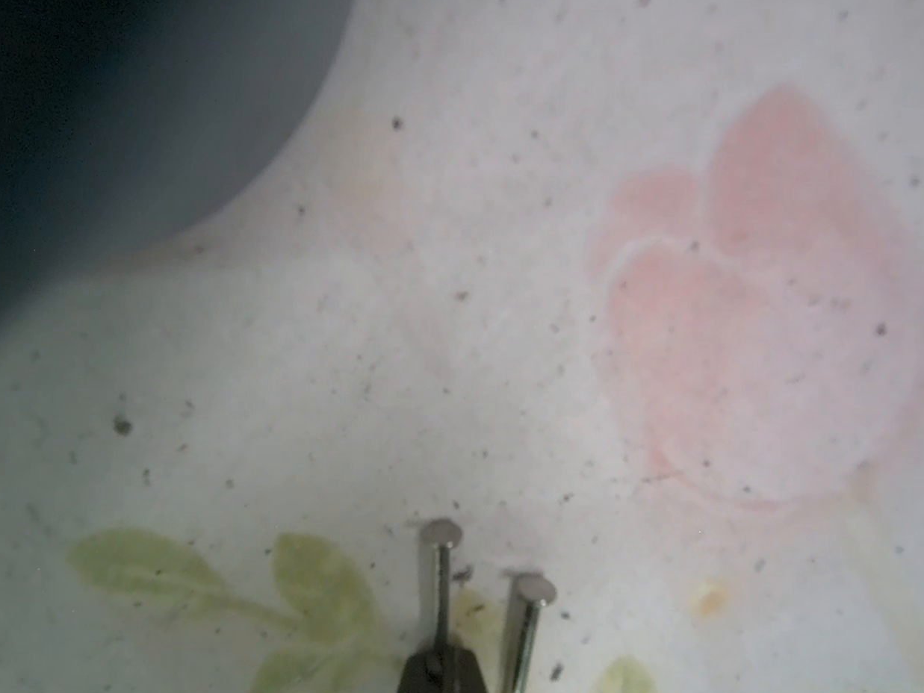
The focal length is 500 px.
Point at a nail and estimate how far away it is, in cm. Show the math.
Position in the image: (440, 535)
Endpoints: (426, 637), (442, 518)
Apparent size = sqrt((442 - 426)^2 + (637 - 518)^2) = 120 px
Physical size ≈ 2.3 cm
Depth = focal length * physical size / apparent size = 500 * 2.3 / 120 = 9.6 cm
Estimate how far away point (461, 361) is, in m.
0.081
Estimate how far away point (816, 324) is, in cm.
8.4
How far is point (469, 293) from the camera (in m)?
0.078
